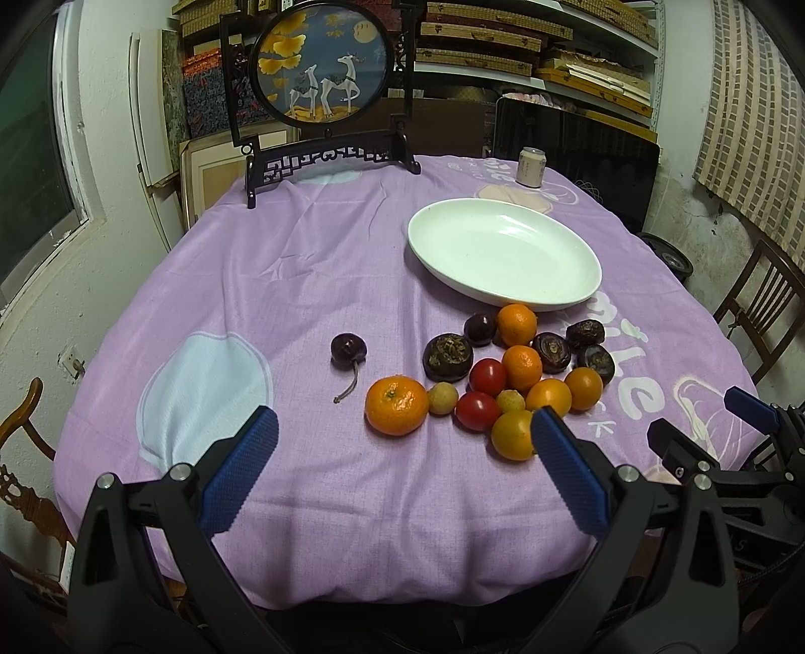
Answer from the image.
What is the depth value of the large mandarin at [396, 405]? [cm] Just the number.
20.2

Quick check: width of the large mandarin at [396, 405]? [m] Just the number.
0.045

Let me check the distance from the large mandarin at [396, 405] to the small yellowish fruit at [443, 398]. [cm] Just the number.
3.9

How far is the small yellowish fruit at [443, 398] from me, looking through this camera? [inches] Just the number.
8.7

